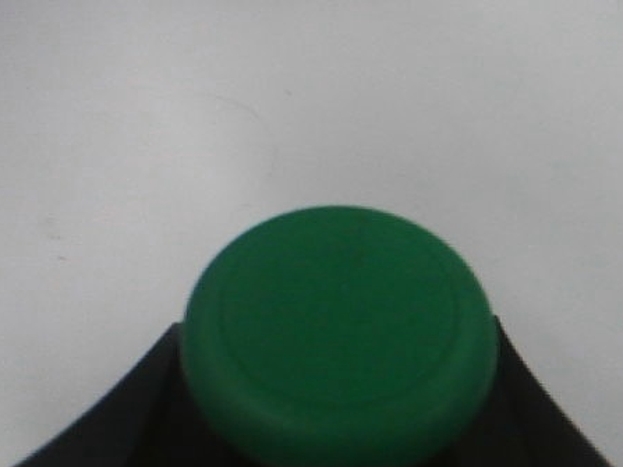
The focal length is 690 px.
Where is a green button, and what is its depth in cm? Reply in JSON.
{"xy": [339, 331], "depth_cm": 7.8}
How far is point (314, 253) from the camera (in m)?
0.086
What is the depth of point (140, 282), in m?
0.201
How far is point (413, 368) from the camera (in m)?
0.074
